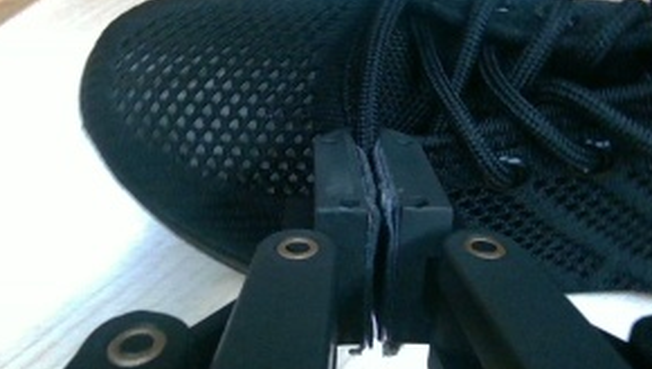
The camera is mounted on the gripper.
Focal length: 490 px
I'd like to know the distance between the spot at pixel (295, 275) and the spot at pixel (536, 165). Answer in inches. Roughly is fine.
3 in
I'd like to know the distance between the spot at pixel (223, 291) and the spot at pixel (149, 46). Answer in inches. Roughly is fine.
3 in
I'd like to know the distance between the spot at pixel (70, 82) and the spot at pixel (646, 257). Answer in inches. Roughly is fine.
8 in
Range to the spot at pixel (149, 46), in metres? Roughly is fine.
0.14 m
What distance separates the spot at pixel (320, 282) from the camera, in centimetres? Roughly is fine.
7 cm
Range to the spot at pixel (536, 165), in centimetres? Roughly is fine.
11 cm
